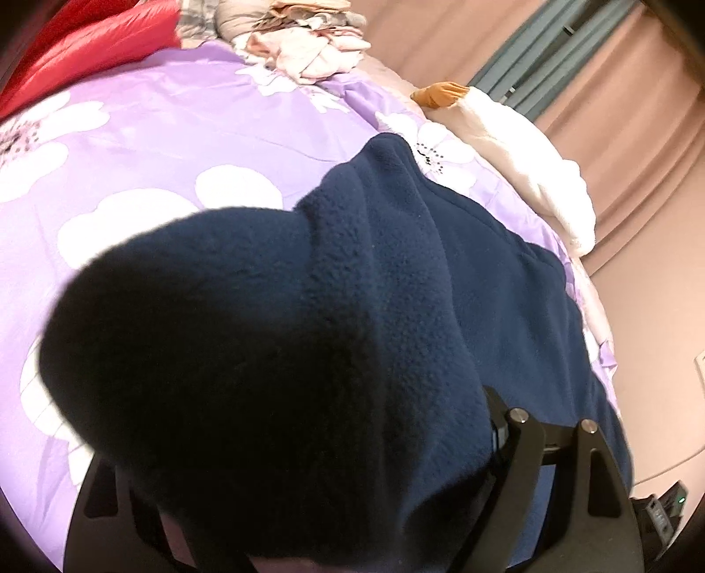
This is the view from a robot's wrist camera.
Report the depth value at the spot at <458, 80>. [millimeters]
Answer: Approximately 895 millimeters.
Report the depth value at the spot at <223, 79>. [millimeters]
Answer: Approximately 273 millimeters.
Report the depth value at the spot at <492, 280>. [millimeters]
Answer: Approximately 180 millimeters.
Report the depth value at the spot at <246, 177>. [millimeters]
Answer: Approximately 178 millimeters.
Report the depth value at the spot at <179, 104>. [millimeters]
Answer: Approximately 190 millimeters.
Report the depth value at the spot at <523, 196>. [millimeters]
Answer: Approximately 516 millimeters.
